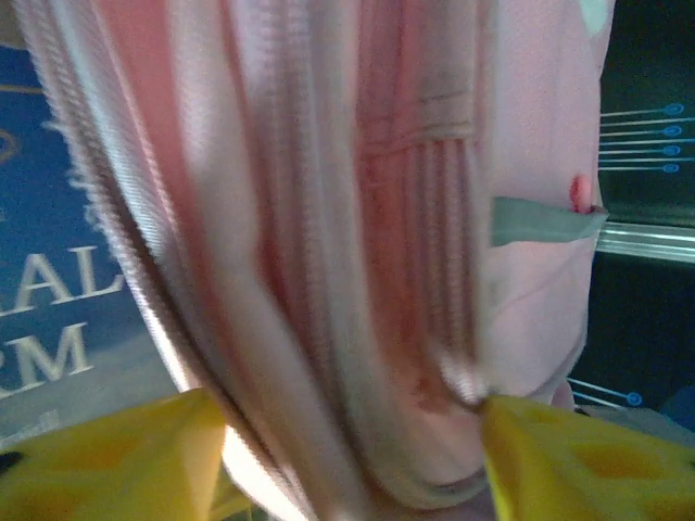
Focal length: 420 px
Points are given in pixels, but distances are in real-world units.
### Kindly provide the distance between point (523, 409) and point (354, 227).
Just about 4.8 centimeters.

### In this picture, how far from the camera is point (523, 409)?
8.0 centimeters, roughly.

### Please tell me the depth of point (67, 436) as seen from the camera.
That's 6.9 centimeters.

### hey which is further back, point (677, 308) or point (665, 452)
The more distant is point (677, 308).

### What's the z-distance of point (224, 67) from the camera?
Its depth is about 7.6 centimeters.

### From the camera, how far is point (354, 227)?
Point (354, 227) sits about 8.6 centimeters away.

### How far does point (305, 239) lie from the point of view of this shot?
About 8.4 centimeters from the camera.

